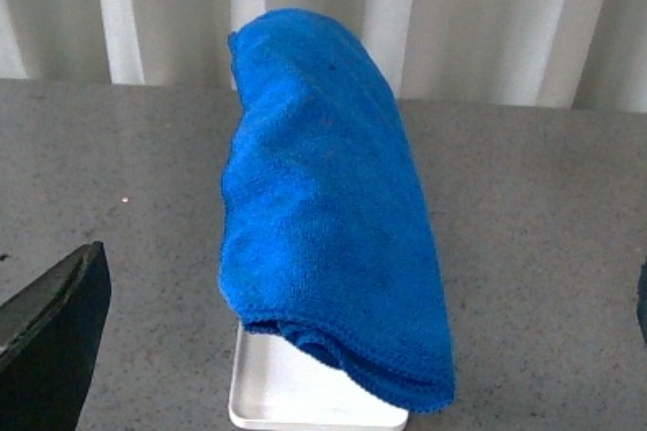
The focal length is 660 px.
> find the forward offset of the towel at (325, 192) from the fingertips along the tool axis
0.20 meters
